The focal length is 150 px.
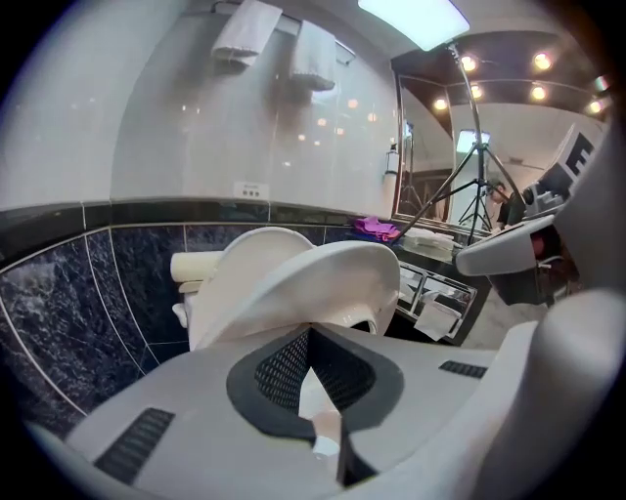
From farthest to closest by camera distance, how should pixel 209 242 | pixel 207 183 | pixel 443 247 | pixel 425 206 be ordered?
pixel 443 247 > pixel 425 206 > pixel 209 242 > pixel 207 183

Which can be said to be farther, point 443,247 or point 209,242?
point 443,247

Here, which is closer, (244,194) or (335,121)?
(244,194)

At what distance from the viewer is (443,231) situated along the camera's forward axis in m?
0.678

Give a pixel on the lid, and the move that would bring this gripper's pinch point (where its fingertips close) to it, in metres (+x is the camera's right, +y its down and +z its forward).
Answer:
(245, 257), offset (-0.121, -0.038, 0.139)

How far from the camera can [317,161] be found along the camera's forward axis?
1.550ft

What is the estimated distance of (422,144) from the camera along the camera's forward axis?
0.838 meters

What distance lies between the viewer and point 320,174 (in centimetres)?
49.3

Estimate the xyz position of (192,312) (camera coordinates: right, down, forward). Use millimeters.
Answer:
(-193, 106, 193)

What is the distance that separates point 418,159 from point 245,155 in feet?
3.998

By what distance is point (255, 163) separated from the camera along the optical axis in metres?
0.375

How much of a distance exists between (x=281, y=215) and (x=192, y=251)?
0.283 m

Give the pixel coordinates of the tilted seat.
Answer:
(333, 278)

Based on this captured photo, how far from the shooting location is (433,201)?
0.395 meters

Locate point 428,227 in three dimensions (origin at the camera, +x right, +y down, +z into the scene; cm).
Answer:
(68.3, -12.6, 71.5)

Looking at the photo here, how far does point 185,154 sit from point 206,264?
0.290m

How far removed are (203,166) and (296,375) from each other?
46.1cm

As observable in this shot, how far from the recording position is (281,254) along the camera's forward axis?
0.942 ft

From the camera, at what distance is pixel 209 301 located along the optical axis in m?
0.212
